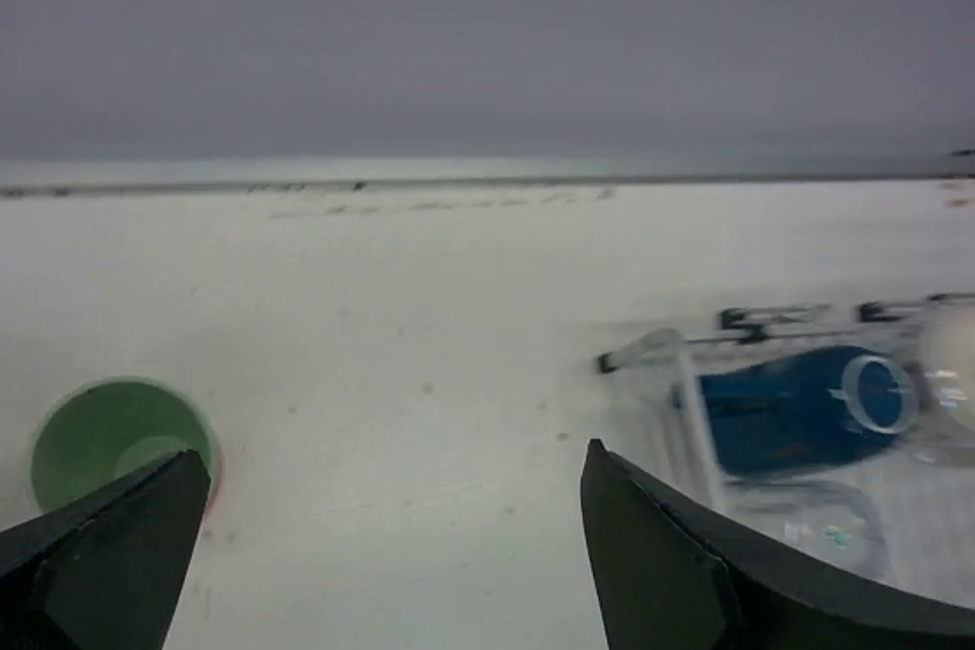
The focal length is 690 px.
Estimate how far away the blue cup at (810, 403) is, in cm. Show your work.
Physical span ≈ 7.0 cm
Edges: (799, 354), (826, 466)
Span in the image = √((826 - 799)² + (466 - 354)²) = 115 px
Depth = focal length × physical span / span in the image = 690 × 7.0 / 115 = 42.0 cm
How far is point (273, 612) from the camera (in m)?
0.44
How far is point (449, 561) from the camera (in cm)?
47.3
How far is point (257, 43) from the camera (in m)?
0.40
